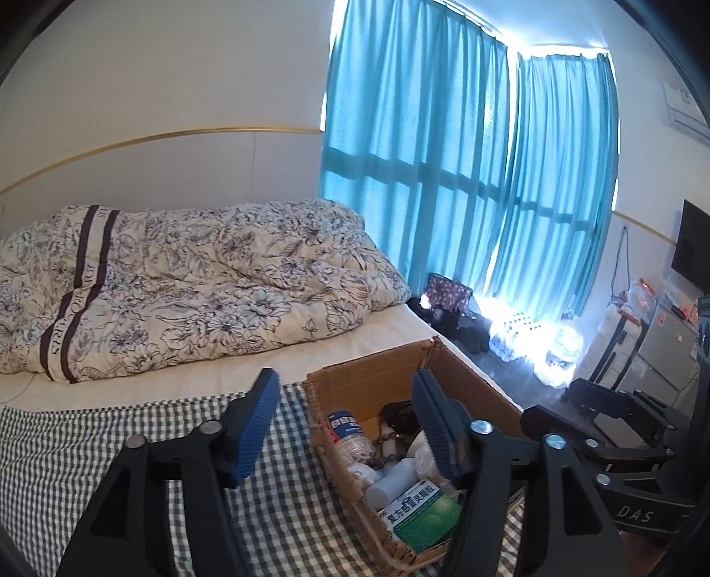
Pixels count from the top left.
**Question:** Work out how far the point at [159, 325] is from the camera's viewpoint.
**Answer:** 52.3 cm

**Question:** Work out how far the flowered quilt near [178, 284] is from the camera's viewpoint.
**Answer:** 68.6 cm

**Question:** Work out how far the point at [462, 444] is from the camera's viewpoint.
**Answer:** 7.1 cm

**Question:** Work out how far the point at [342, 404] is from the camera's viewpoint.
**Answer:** 40.6 cm

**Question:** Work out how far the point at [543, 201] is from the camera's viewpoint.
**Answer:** 159.7 cm

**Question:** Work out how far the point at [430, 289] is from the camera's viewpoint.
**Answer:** 202.5 cm

